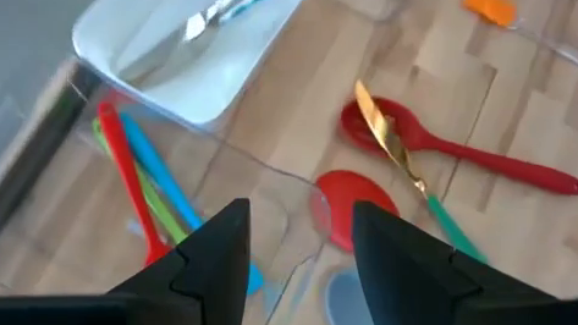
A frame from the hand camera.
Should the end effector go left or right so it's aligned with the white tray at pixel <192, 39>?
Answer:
My answer: left.
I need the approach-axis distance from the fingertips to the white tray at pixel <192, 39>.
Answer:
About 299 mm along the axis.
